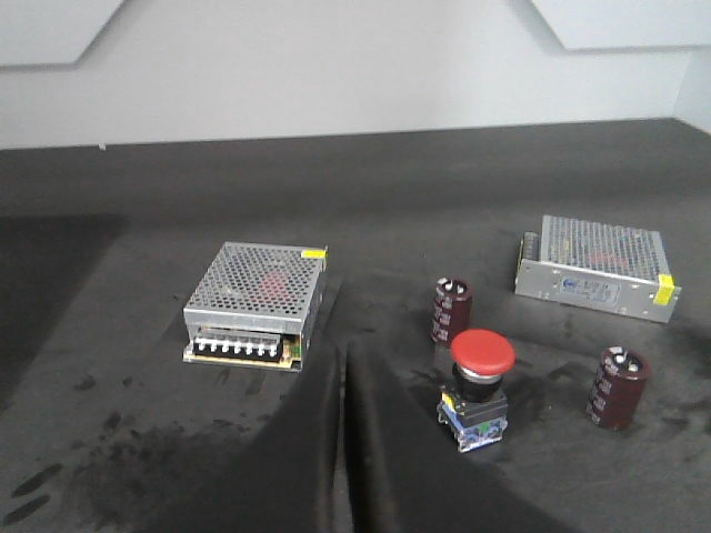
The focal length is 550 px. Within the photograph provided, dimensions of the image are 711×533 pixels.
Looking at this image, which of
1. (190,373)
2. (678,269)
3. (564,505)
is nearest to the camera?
(564,505)

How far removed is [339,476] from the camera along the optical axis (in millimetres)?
347

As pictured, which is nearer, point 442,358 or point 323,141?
point 442,358

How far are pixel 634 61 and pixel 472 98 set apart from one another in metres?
0.28

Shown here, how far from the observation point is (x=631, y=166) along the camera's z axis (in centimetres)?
79.1

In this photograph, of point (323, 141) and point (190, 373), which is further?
point (323, 141)

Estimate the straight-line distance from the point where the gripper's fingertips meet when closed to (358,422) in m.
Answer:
0.03

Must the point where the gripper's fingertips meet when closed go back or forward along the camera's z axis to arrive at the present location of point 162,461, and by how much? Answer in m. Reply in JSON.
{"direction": "forward", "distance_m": 0.237}

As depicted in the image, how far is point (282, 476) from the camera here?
0.228 feet

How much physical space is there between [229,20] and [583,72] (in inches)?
22.85

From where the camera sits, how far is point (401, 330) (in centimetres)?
47.2

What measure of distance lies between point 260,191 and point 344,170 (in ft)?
0.43

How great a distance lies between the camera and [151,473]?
35.0 cm

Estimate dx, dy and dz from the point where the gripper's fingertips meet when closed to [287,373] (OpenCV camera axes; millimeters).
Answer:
(-44, 73, 305)

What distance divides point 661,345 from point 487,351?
21.0cm

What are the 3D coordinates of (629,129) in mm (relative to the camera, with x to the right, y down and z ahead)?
(479, -188, 928)

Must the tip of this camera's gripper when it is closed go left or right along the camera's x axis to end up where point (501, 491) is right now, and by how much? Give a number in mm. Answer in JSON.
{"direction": "right", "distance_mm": 19}

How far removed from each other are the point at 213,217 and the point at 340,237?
157 mm

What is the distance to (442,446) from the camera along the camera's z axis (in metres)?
0.08

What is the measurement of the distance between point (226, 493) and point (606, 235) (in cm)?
54.2

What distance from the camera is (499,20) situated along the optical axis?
84.7 cm

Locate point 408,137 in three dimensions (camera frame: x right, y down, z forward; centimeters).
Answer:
(10.5, -17.0, 89.3)

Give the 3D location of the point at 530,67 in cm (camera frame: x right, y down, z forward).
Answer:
(30.4, -28.4, 89.9)

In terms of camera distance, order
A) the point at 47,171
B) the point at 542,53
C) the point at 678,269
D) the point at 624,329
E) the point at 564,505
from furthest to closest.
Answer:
1. the point at 542,53
2. the point at 47,171
3. the point at 678,269
4. the point at 624,329
5. the point at 564,505

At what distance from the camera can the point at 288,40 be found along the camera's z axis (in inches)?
32.07

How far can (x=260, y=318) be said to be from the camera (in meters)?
0.42
